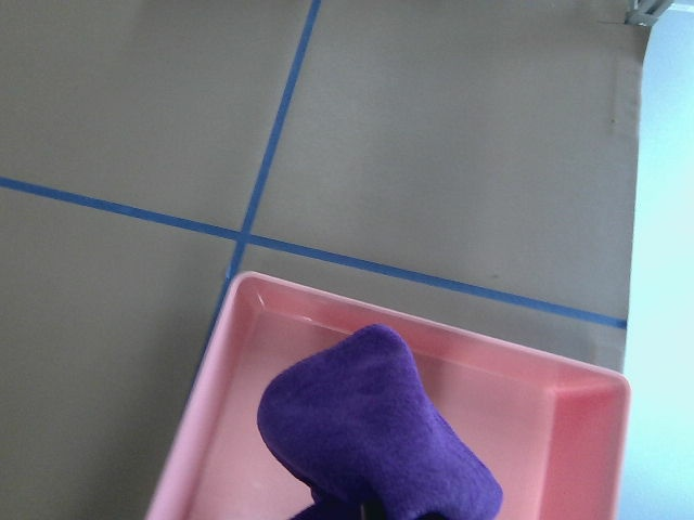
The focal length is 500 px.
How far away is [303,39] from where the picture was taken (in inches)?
22.61

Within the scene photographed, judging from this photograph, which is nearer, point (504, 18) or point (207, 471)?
point (207, 471)

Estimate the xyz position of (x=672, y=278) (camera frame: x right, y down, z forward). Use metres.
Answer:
(0.341, 0.022, 0.526)

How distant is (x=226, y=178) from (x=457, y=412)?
0.326 meters

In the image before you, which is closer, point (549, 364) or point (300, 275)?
point (549, 364)

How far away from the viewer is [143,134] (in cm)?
52.6

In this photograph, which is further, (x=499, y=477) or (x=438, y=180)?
(x=438, y=180)

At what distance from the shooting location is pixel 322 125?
545mm

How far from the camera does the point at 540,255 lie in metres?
0.521

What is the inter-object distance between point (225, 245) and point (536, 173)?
34.0cm

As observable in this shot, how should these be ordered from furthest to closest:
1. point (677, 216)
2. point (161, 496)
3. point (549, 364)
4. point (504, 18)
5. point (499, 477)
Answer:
point (504, 18)
point (677, 216)
point (499, 477)
point (549, 364)
point (161, 496)

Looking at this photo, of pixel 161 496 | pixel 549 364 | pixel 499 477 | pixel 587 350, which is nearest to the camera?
pixel 161 496

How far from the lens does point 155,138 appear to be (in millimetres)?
525

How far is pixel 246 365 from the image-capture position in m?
0.465

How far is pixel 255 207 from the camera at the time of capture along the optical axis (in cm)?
51.3

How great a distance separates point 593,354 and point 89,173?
537mm

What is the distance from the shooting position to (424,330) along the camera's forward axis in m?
0.408

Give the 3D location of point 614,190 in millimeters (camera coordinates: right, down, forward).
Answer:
(291, -75, 549)

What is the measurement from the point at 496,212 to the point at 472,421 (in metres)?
0.215

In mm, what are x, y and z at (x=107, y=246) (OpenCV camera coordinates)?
(-235, -12, 490)

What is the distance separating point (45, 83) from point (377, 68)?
1.182ft

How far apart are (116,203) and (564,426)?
19.02 inches

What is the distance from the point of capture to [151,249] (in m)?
0.492
